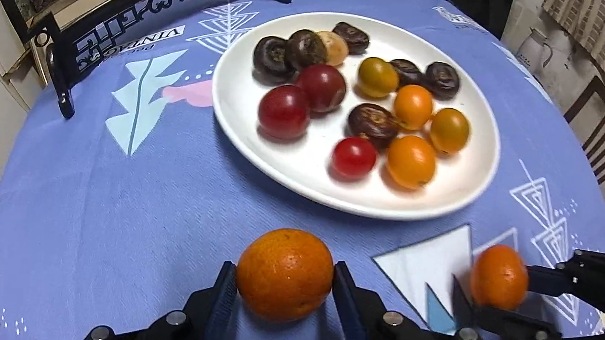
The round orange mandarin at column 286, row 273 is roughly 4.3 centimetres across.
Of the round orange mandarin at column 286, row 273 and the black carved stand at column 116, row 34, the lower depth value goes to the round orange mandarin.
